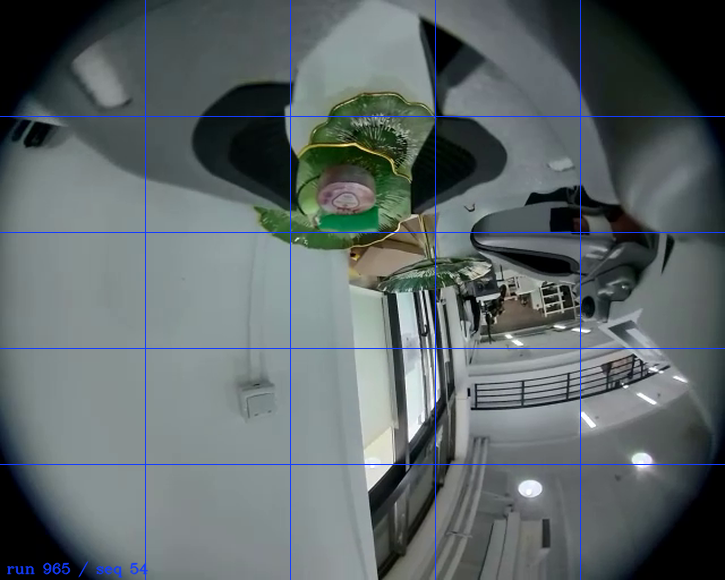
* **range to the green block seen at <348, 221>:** 22 centimeters.
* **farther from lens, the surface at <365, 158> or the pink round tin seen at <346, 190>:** The pink round tin seen at <346, 190>.
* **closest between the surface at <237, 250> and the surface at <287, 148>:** The surface at <287, 148>.
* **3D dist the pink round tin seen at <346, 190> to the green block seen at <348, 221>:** 6 centimeters.
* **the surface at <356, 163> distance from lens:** 15 centimeters.
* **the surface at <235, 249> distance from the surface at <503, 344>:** 525 centimeters.
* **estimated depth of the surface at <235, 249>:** 39 centimeters.
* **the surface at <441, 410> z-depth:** 229 centimeters.
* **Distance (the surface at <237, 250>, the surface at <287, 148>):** 43 centimeters.
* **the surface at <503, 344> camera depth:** 350 centimeters.
